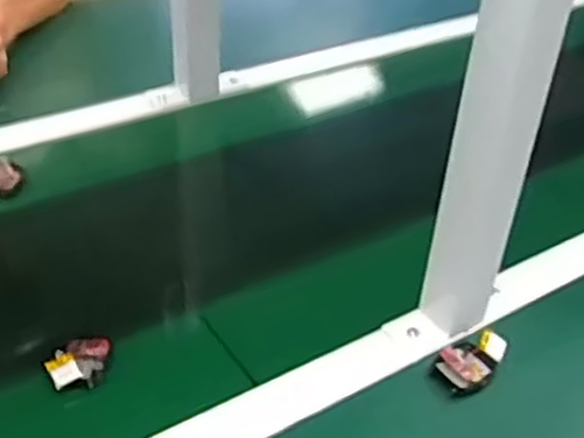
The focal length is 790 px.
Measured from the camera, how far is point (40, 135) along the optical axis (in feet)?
2.610

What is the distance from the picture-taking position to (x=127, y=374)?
0.581 m

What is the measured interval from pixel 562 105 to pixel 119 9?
34.88 inches

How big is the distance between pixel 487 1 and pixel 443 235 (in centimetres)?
18.0

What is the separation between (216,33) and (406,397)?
0.457 meters

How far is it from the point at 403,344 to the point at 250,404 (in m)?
0.143

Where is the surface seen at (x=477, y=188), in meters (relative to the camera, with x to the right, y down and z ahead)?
(0.131, -0.022, 0.550)

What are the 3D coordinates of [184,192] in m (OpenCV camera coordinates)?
(-0.133, -0.033, 0.982)

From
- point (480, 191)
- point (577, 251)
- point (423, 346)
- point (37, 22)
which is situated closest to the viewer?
point (480, 191)

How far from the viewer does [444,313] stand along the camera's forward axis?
611 millimetres

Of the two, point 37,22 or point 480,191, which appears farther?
point 37,22

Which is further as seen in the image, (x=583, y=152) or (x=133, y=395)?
(x=583, y=152)

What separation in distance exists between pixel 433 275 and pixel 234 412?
0.206m

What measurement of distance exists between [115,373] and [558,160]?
1205mm

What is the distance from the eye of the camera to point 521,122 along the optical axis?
51.5 centimetres

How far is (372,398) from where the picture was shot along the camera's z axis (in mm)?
564

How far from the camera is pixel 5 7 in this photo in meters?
0.929

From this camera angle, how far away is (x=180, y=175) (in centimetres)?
97.1

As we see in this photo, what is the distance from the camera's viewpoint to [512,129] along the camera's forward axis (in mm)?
516

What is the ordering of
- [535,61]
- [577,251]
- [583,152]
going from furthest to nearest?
[583,152]
[577,251]
[535,61]

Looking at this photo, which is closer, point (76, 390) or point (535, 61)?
point (535, 61)

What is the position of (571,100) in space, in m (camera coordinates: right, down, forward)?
(0.540, -0.228, 1.498)

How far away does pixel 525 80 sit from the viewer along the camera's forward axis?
1.622 ft
